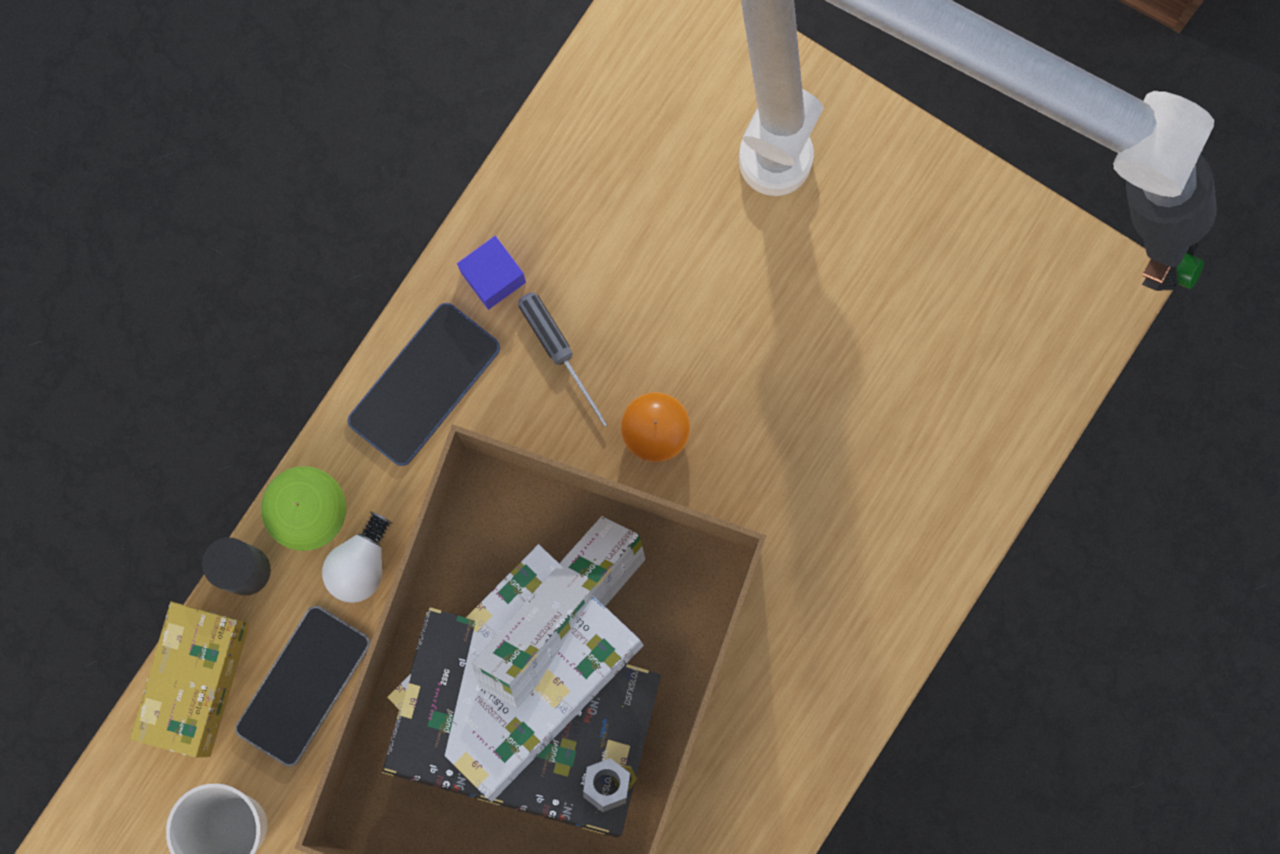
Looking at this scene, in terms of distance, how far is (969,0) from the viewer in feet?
9.418

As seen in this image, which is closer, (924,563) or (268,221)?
(924,563)

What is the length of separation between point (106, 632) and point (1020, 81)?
1549 mm

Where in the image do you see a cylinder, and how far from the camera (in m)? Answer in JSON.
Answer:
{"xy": [236, 566], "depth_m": 2.055}

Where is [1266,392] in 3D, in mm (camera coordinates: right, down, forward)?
(775, -43, 2800)

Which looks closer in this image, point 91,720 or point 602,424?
point 602,424

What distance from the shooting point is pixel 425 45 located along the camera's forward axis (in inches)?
112.91

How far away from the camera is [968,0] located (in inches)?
113.02

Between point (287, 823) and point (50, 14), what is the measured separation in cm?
125.0

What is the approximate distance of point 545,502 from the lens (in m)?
2.146

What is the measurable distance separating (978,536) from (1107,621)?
26.89 inches

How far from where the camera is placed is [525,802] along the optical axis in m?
2.030

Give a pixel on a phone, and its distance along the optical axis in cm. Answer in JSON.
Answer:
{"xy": [423, 384], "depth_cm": 215.7}

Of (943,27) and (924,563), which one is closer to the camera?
(943,27)

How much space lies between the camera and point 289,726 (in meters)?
2.114

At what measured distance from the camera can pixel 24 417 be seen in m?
2.807

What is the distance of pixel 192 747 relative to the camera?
80.75 inches

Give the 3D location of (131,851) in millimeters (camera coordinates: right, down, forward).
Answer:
(-474, 395, 2108)

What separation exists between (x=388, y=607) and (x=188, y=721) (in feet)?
0.712
